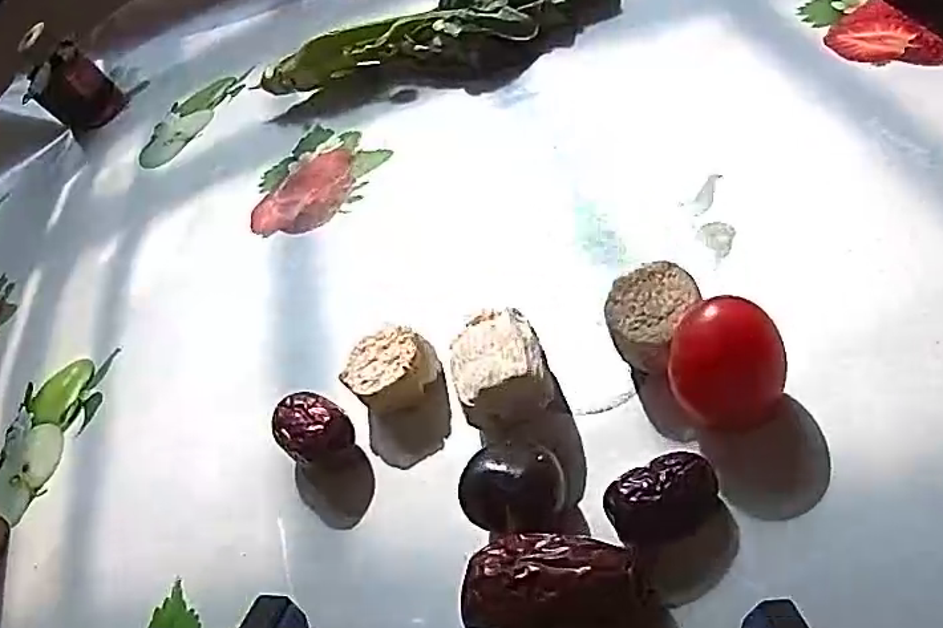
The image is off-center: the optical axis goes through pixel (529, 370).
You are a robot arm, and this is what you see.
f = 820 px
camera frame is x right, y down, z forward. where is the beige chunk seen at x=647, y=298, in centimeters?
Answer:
(3.4, -2.6, 21.4)
